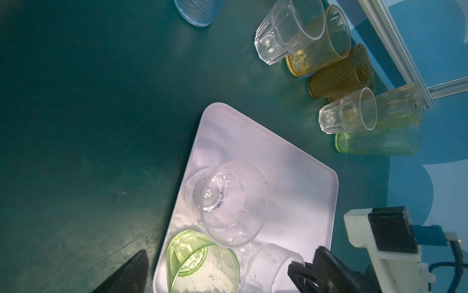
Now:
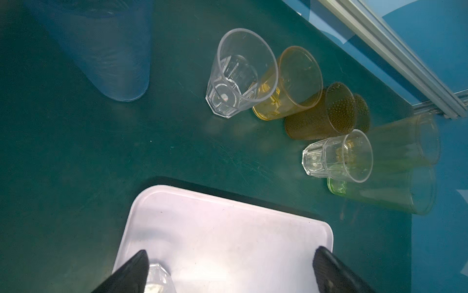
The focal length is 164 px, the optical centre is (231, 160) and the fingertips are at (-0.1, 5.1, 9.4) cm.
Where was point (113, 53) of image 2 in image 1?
out of view
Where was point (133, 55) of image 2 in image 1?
out of view
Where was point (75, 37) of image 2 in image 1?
out of view
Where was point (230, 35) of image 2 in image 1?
out of view
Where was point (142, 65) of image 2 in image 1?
out of view
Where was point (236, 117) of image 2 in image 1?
[275, 66]
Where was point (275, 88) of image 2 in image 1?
[323, 32]
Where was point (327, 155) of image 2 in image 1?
[344, 107]
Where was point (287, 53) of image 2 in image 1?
[331, 9]
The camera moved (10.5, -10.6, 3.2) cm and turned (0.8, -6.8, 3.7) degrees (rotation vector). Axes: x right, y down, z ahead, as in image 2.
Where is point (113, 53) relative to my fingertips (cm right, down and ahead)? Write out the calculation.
Match in image 1: out of view, so can't triangulate
Depth ≈ 12.5 cm
Right of the camera ≈ -9.0 cm
Down from the camera ≈ -7.7 cm
Offset = (right, down, depth) − fingertips = (-9.0, -7.7, 12.5) − (-0.1, 5.1, 9.4) = (-8.9, -12.8, 3.1) cm
If I closed now, would that point be between the fingertips? no
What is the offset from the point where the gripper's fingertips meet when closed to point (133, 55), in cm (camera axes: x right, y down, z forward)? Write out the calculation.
Match in image 1: out of view, so can't triangulate
Depth ≈ 14.0 cm
Right of the camera ≈ -8.3 cm
Down from the camera ≈ -8.4 cm
Offset = (right, down, depth) − fingertips = (-8.3, -8.4, 14.0) − (-0.1, 5.1, 9.4) = (-8.2, -13.5, 4.6) cm
If I closed now, would that point be between the fingertips? no
